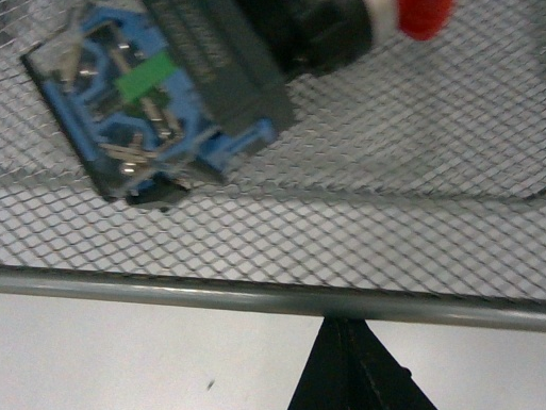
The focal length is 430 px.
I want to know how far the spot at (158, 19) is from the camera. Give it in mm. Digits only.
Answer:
89
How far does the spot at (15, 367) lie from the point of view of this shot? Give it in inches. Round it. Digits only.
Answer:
8
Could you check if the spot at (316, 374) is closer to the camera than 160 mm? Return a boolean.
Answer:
True
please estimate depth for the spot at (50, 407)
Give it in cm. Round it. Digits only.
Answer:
19
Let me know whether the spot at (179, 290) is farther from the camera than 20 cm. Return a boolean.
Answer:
False
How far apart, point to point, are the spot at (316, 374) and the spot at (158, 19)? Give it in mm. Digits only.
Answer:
77
